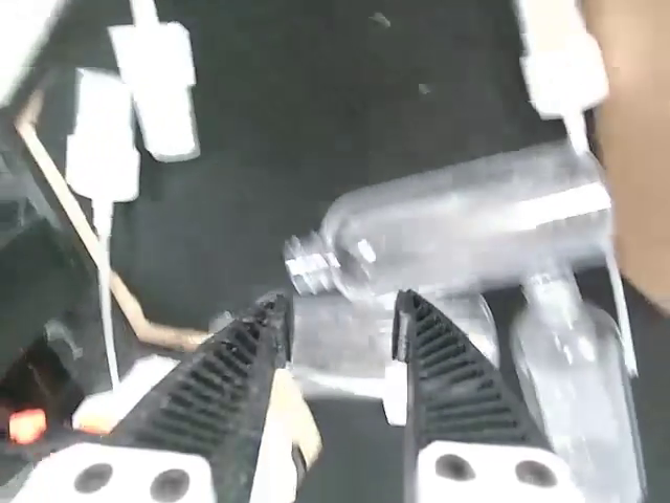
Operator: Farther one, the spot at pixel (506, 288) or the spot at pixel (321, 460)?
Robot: The spot at pixel (321, 460)
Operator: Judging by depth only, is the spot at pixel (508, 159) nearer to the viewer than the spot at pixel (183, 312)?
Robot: Yes
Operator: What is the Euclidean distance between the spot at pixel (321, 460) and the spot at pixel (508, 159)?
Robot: 18.0 cm
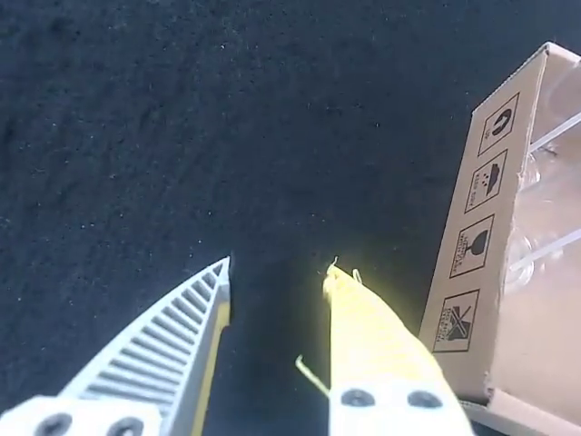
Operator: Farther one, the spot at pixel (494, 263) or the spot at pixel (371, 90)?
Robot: The spot at pixel (371, 90)
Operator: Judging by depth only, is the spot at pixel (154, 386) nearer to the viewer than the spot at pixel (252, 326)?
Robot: Yes
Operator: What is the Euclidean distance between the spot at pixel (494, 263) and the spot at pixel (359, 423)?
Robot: 10.1 cm
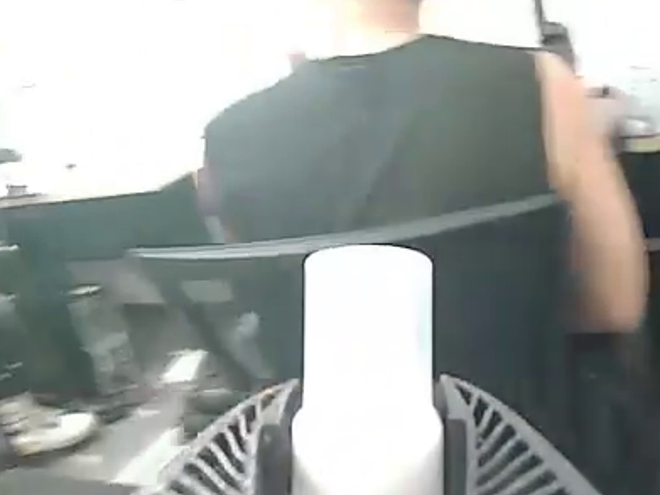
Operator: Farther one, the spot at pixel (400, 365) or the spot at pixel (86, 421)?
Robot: The spot at pixel (86, 421)
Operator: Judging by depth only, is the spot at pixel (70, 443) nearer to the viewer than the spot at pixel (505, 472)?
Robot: No
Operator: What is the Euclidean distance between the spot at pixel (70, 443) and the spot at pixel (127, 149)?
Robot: 89.7 cm
